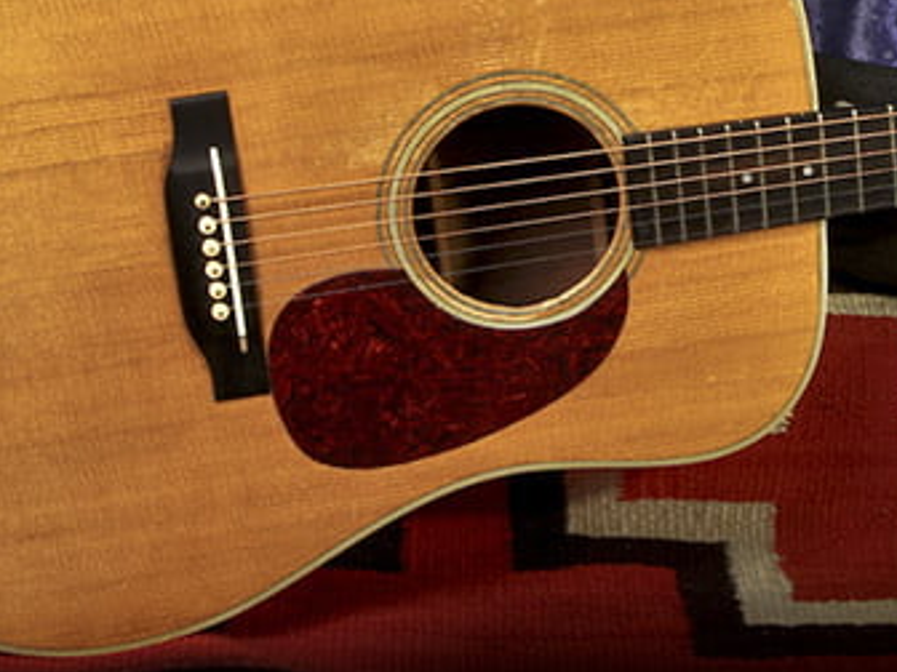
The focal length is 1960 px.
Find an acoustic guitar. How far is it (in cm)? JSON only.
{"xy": [380, 201], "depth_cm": 98.7}
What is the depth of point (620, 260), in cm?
103.0
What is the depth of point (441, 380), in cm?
101.1
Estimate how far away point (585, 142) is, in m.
1.04
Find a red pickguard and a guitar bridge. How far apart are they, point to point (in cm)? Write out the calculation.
Red pickguard: at (417, 369), depth ~ 100.7 cm
Guitar bridge: at (214, 246), depth ~ 95.8 cm
Gap in the image plane ~ 11.2 cm
Depth gap = 100.7 - 95.8 = 4.9 cm
Total distance = sqrt(gap in the image plane**2 + depth gap**2) = sqrt(11.2**2 + 4.9**2) = 12.2 cm
